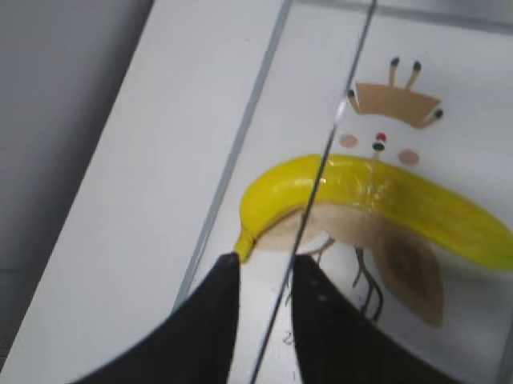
### From the wrist camera, does the thin blade at column 320, row 171 show up left or right of the gripper? Reply in plain English.
Right, judging by the image.

### What's the approach-axis offset to the thin blade at column 320, row 171 from the fingertips? Round it. Reply in plain English.
16 centimeters ahead.

